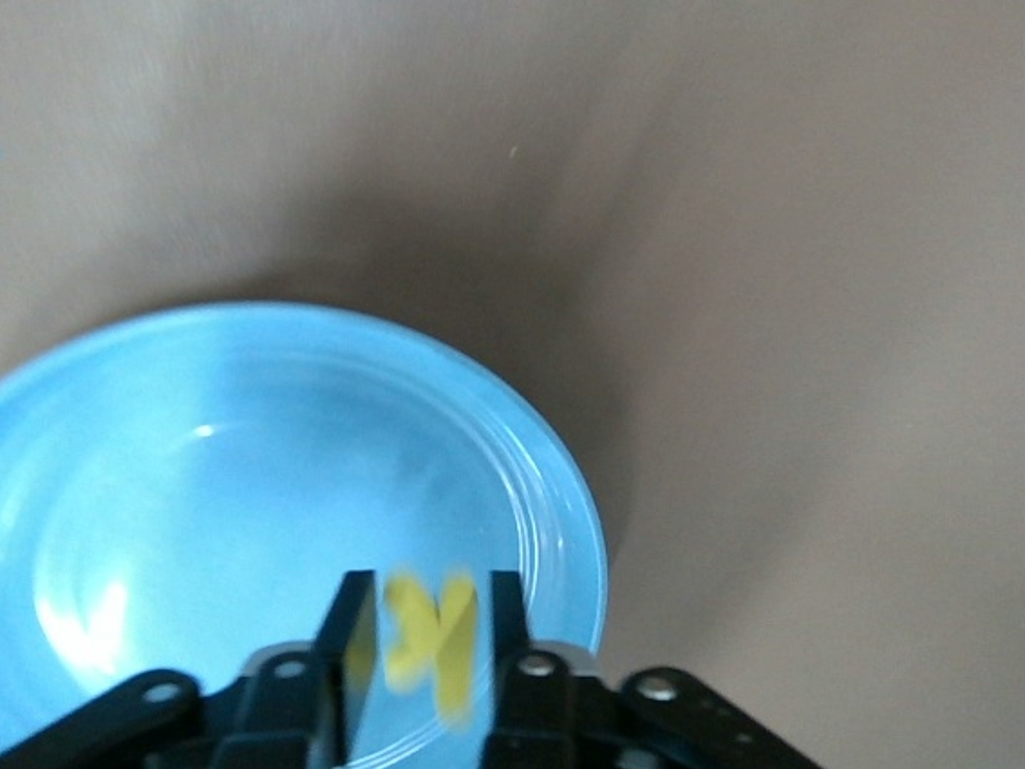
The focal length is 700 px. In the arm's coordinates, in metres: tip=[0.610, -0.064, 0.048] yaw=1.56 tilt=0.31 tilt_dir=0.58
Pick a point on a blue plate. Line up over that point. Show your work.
Blue plate: pixel (163, 496)
Going straight down, the gripper lands at: (430, 603)
Offset right in the image ≈ -0.070 m
Offset up in the image ≈ 0.008 m
Image right, in the arm's axes = (cos(yaw), sin(yaw)) = (cos(1.56), sin(1.56)) = (0.011, 1.000)
Image up, in the arm's axes = (-sin(yaw), cos(yaw)) = (-1.000, 0.011)
Move = offset right · image right + offset up · image up = -0.070 · (0.011, 1.000) + 0.008 · (-1.000, 0.011) = (-0.009, -0.070) m
Target = tip + move = (0.610, -0.064) + (-0.009, -0.070) = (0.601, -0.134) m
Distance to move = √((-0.009)² + (-0.070)²) = 0.071 m
Already lined up (within 0.02 m)? 0.071 ≥ 0.02, so no
